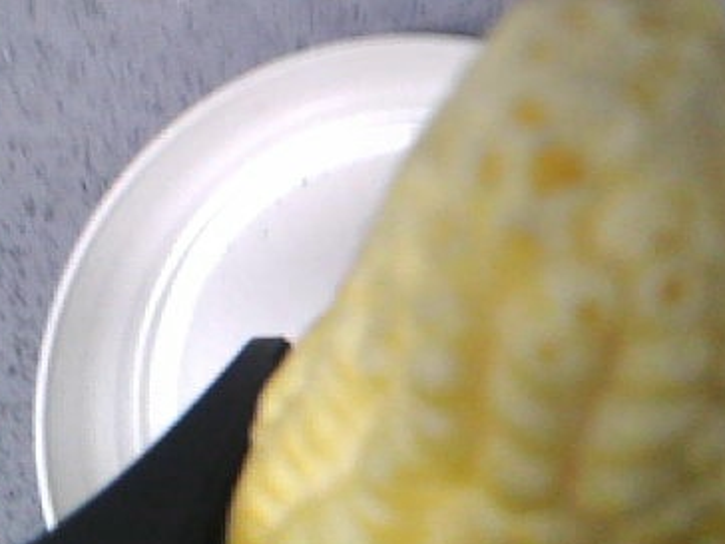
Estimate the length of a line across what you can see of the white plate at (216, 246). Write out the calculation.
Real size ≈ 15.2 cm
Opposite edges: (34, 429), (429, 34)
Apparent size = √((429 - 34)² + (429 - 34)²) = 559 px
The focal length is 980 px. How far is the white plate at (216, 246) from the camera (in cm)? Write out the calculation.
Depth = focal length × real size / apparent size = 980 × 15.2 / 559 = 26.6 cm
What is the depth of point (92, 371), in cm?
27.5
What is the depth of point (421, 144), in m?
0.08
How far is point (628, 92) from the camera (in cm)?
7.3
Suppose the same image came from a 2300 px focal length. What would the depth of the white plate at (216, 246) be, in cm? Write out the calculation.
Depth = focal length × real size / apparent size = 2300 × 15.2 / 559 = 62.5 cm
